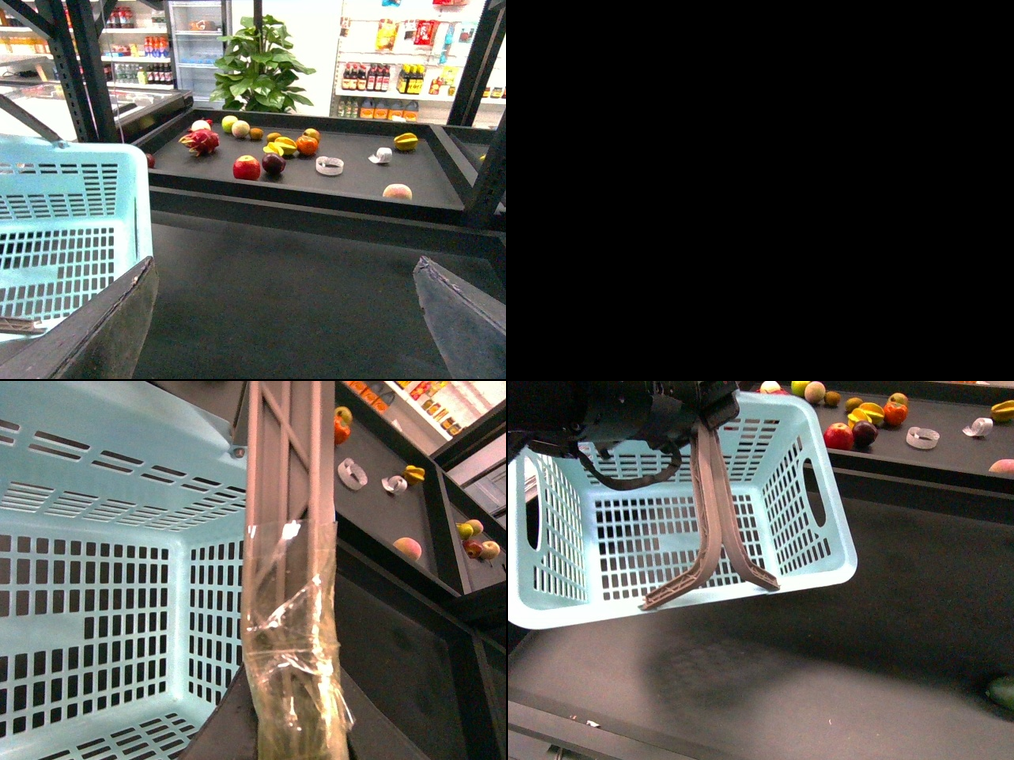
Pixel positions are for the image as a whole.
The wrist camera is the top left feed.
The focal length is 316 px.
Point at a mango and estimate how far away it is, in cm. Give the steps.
Position in the image: (396, 193)
Endpoints: (385, 190), (411, 193)
Size in pixels = √((411 - 385)² + (193 - 190)²) = 26 px
Physical size ≈ 7.0 cm
Distance = focal length · physical size / size in pixels = 316 · 7.0 / 26 = 85.1 cm
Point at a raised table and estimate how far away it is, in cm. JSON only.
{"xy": [348, 183], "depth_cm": 102.6}
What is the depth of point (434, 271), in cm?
8.9
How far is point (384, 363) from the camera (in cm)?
51.8
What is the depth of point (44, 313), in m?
0.450
